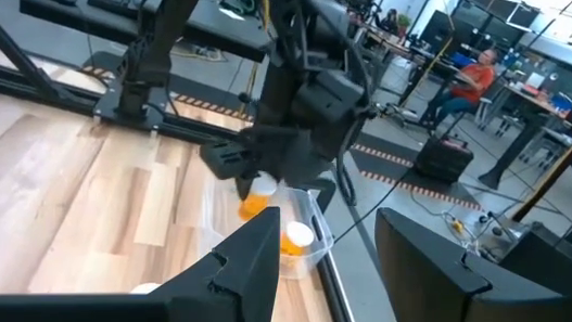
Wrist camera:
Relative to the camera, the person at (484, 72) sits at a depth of 432.7 centimeters.
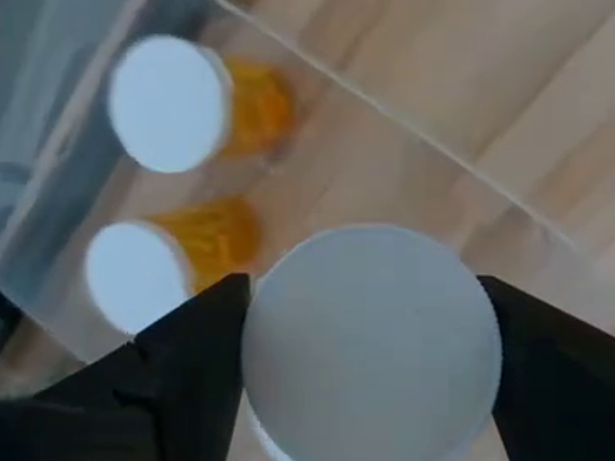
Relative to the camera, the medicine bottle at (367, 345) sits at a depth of 8.7 centimeters.
